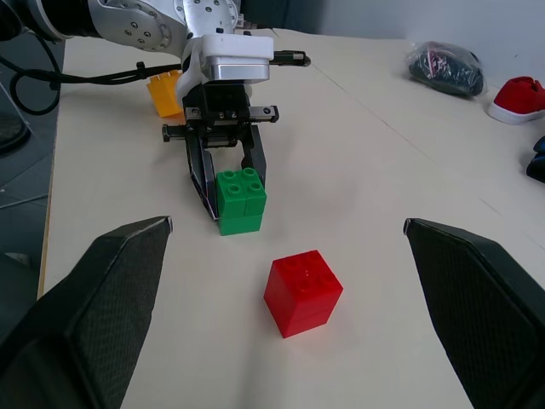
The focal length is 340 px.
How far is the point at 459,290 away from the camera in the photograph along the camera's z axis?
74 millimetres

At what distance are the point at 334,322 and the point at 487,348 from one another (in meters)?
0.155

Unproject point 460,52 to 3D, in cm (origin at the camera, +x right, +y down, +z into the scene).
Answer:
(36.7, -28.8, 63.4)

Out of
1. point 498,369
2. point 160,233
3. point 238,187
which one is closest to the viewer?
point 498,369

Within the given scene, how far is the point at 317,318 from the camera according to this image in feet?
0.649

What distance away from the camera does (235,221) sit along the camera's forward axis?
9.66 inches

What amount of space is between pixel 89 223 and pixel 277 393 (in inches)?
6.82

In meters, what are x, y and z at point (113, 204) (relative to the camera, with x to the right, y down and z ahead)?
(-0.120, 0.000, 0.261)

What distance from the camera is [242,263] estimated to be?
237 millimetres

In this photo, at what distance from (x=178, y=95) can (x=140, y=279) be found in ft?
0.723

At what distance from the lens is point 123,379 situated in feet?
0.222

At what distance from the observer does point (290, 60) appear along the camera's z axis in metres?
0.251

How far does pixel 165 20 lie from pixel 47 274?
211mm

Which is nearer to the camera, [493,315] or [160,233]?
[493,315]

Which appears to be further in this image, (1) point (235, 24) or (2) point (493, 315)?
(1) point (235, 24)

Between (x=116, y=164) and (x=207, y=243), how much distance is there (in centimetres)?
11.9

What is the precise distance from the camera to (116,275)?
6.6cm

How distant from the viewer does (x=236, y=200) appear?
230 mm

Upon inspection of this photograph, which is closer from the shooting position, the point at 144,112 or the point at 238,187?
the point at 238,187

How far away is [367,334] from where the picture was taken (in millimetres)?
209

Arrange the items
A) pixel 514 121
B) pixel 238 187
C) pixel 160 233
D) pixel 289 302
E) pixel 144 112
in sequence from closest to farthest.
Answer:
pixel 160 233
pixel 289 302
pixel 238 187
pixel 144 112
pixel 514 121

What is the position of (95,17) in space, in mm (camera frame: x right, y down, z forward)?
(-144, -156, 278)

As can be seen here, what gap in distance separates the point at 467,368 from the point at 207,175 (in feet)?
0.688
